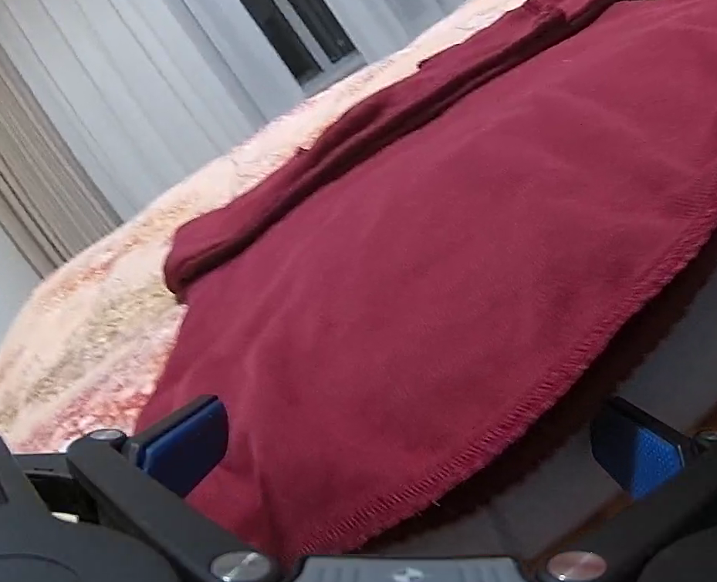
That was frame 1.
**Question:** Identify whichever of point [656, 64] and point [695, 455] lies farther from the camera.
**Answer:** Point [656, 64] is more distant.

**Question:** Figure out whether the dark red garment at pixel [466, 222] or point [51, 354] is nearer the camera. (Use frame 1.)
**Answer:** The dark red garment at pixel [466, 222] is in front.

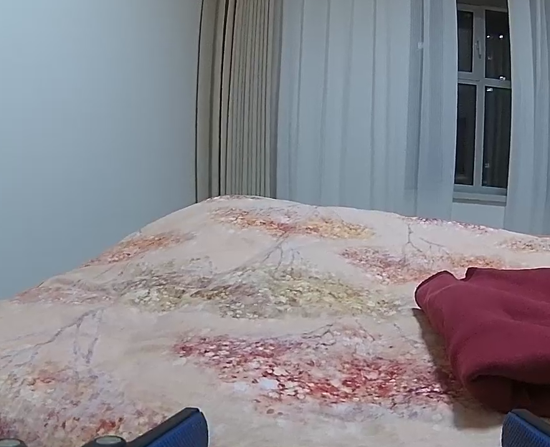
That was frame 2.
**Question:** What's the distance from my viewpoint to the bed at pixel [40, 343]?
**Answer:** Maybe 357 mm.

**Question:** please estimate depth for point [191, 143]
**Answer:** About 2935 mm from the camera.

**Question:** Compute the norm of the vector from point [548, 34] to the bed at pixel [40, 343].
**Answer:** About 3193 mm.

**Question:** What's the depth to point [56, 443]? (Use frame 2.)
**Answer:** It's roughly 236 mm from the lens.

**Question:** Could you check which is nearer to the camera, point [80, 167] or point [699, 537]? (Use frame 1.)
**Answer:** The closer one is point [699, 537].

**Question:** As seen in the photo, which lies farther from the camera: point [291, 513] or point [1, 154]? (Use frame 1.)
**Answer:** My answer is point [1, 154].

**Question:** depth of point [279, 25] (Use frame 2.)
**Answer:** 2864 mm or so.

